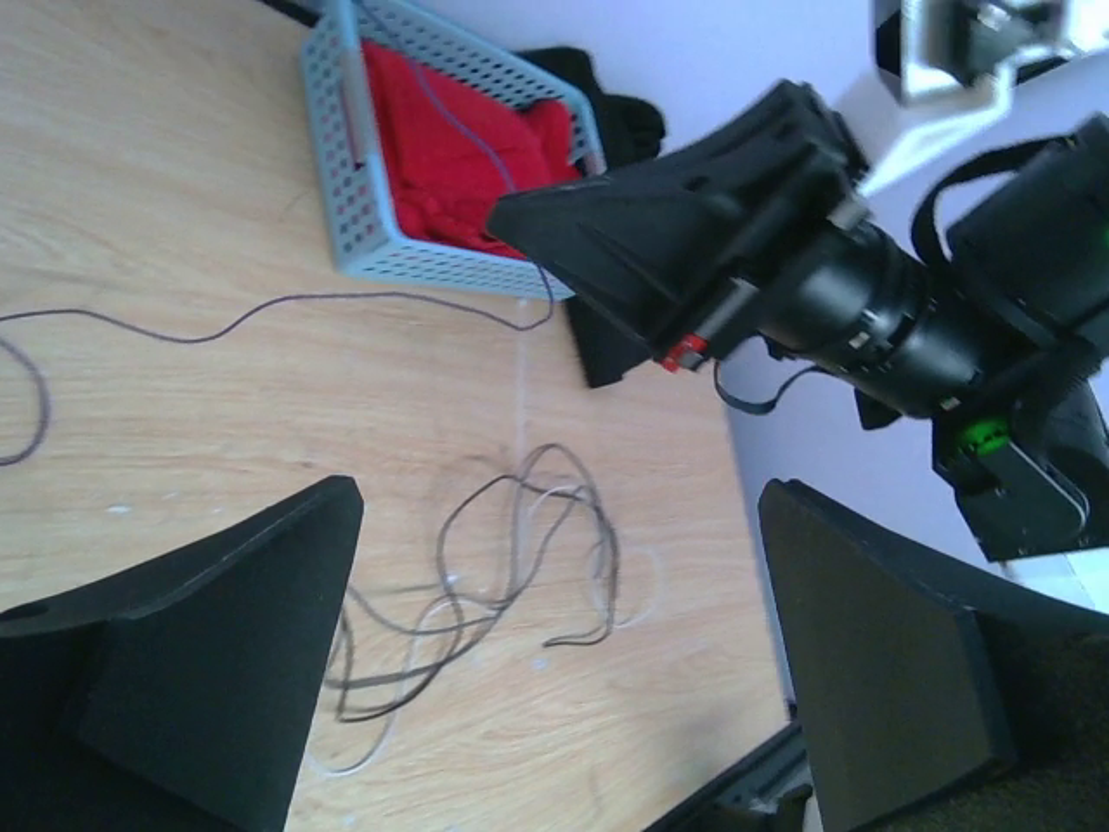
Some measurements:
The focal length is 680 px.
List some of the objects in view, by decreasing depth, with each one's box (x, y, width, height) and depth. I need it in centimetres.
red cloth: [362, 42, 217, 216], 55.8 cm
black cable: [324, 444, 295, 279], 52.8 cm
light blue plastic basket: [302, 0, 303, 298], 47.4 cm
black cable: [0, 338, 52, 130], 35.0 cm

